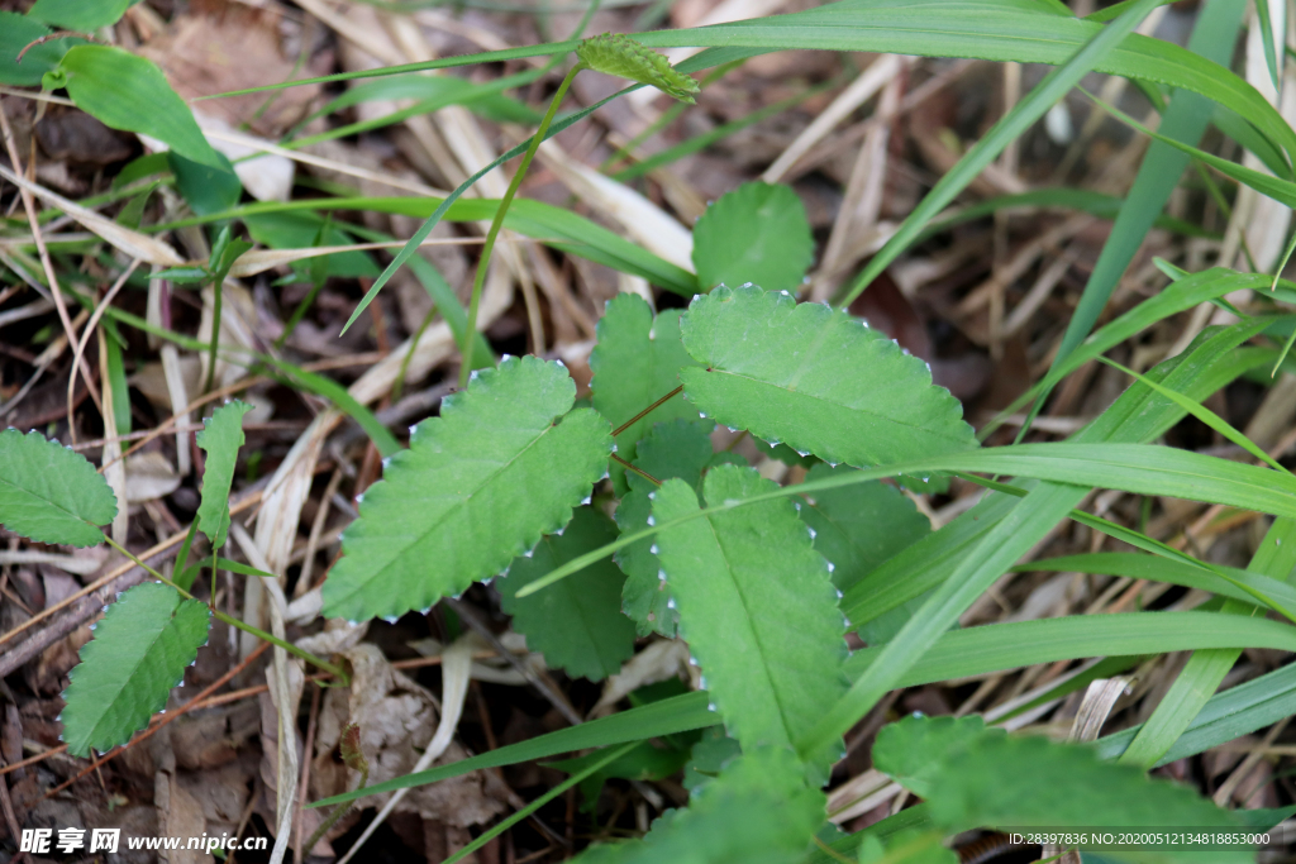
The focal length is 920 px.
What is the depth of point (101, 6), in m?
0.129
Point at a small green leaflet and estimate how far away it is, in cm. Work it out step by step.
Location: (753, 607)
Opposite edges: (706, 476), (823, 773)
Size in the image = √((823 - 706)² + (773 - 476)²) = 319 px
Real size ≈ 3.4 cm
Depth = focal length × real size / size in the image = 920 × 3.4 / 319 = 9.8 cm
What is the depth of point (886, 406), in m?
0.109
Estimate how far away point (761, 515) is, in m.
0.105
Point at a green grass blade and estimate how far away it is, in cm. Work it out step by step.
Location: (563, 743)
Opposite edges: (308, 805), (711, 711)
Size in the image = √((711 - 308)² + (805 - 711)²) = 414 px
Real size ≈ 5.2 cm
Depth = focal length × real size / size in the image = 920 × 5.2 / 414 = 11.6 cm
